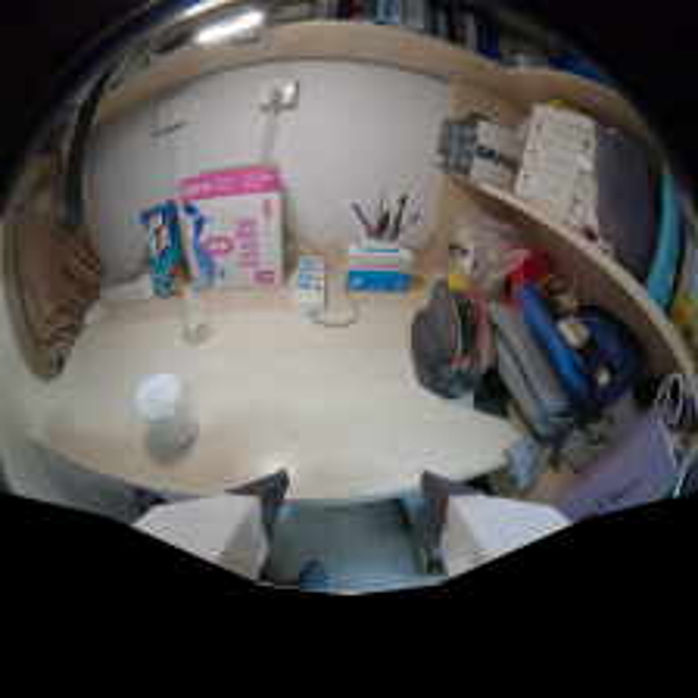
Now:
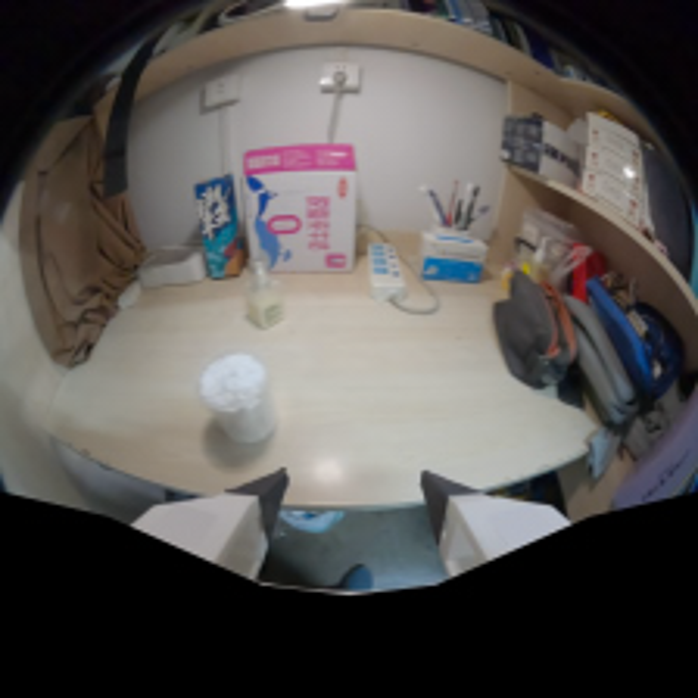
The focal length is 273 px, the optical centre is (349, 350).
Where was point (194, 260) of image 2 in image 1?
[145, 279]
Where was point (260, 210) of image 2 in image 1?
[196, 233]
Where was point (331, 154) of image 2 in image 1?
[256, 177]
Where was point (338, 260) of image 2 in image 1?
[267, 276]
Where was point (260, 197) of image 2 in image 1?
[195, 222]
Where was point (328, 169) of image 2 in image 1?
[253, 193]
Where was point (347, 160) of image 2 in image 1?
[270, 182]
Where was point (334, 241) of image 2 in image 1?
[262, 259]
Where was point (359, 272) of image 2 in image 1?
[287, 286]
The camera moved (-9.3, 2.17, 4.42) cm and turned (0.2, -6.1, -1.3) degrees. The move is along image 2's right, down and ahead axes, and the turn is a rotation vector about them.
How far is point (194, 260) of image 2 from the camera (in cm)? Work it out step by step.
In image 1: (145, 279)
Lens distortion: too large to triangulate
Depth ~ 52.0 cm
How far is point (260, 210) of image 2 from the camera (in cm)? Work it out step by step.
In image 1: (196, 233)
Lens distortion: too large to triangulate
Depth ~ 46.4 cm
